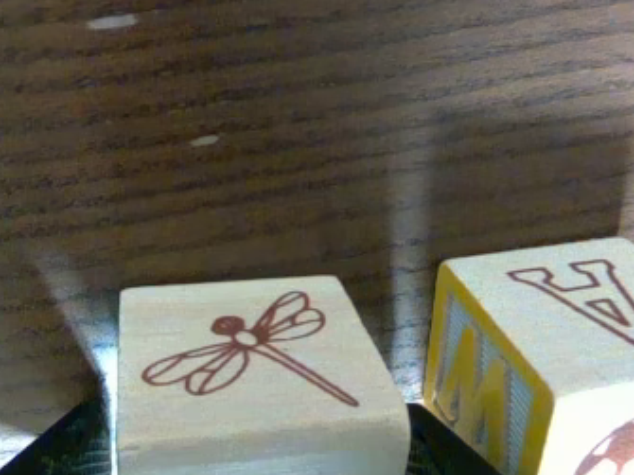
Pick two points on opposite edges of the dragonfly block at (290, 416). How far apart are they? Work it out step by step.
Actual size ≈ 3.1 cm
Opposite edges: (118, 416), (405, 416)
Apparent size = 405 − 118 = 287 px
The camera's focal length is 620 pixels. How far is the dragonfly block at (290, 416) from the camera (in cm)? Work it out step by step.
Depth = focal length × actual size / apparent size = 620 × 3.1 / 287 = 6.7 cm
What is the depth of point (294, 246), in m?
0.087
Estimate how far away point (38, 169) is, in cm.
7.6
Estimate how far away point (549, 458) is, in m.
0.070
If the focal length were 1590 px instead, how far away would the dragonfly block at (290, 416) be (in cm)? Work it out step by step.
Depth = focal length × actual size / apparent size = 1590 × 3.1 / 287 = 17.2 cm
